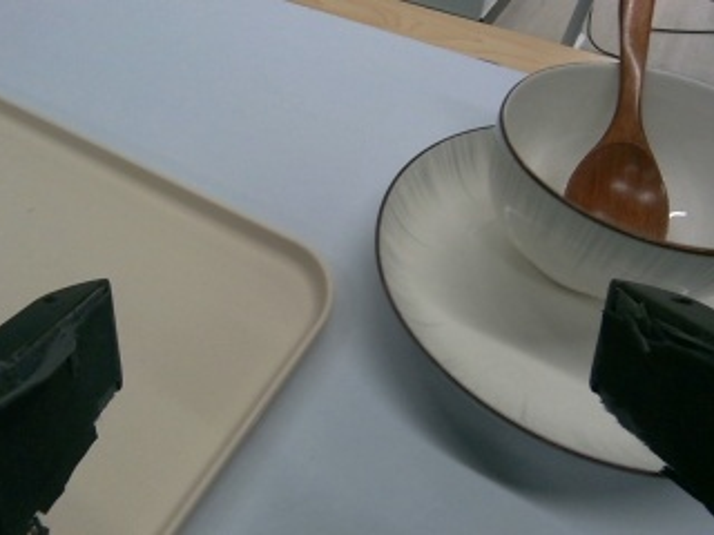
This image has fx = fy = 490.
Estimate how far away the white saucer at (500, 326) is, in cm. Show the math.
True span ≈ 14.7 cm
Edges: (409, 166), (596, 459)
Span in pixels = sqrt((596 - 409)^2 + (459 - 166)^2) = 348 px
Distance from the camera = focal length * true span / span in pixels = 490 * 14.7 / 348 = 20.7 cm
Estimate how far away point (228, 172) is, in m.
0.286
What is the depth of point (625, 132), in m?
0.212
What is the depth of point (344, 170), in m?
0.286
